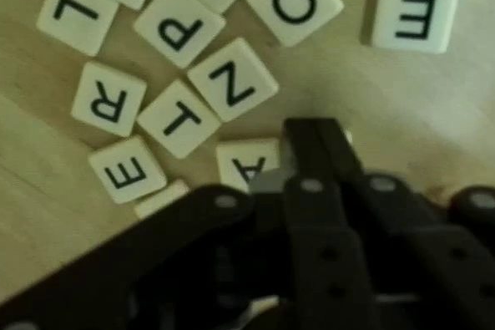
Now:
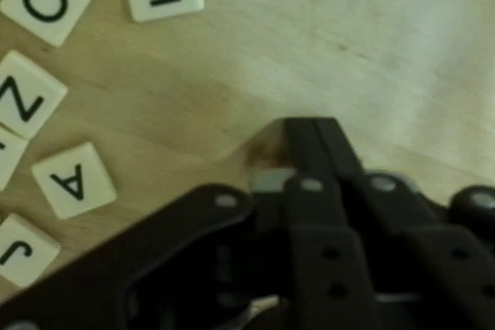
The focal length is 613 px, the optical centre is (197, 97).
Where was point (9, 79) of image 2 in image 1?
[229, 64]
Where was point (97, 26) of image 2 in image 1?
[330, 39]
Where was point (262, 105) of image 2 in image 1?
[456, 153]
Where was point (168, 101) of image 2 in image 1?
[367, 124]
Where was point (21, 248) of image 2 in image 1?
hidden
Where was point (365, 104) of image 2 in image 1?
out of view
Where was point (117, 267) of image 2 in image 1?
on the gripper
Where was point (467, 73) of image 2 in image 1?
out of view
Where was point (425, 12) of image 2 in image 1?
out of view
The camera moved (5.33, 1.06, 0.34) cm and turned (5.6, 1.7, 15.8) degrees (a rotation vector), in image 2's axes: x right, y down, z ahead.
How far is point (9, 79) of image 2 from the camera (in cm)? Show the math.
Match in image 1: (229, 64)
Lens distortion: small
Corrected for the turn = (229, 64) rotated by (-5.6, -1.7, -15.8) degrees = (209, 118)
Disparity in x = 209 − 9 = 200 px
Pixels from centre = 209 − 197 = 12 px
Depth = (focal length × move right − pixels from centre × move ahead) ÷ disparity = (613 × 5.33 − 12 × 0.34) ÷ 200 = (3267.29 − 4.08) ÷ 200 = 3263.21 ÷ 200 = 16.3 cm
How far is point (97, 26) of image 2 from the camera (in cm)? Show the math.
Match in image 1: (330, 39)
Lens distortion: small
Corrected for the turn = (330, 39) rotated by (-5.6, -1.7, -15.8) degrees = (298, 67)
Disparity in x = 298 − 97 = 201 px
Pixels from centre = 298 − 197 = 101 px
Depth = (focal length × move right − pixels from centre × move ahead) ÷ disparity = (613 × 5.33 − 101 × 0.34) ÷ 201 = (3267.29 − 34.34) ÷ 201 = 3232.95 ÷ 201 = 16.1 cm
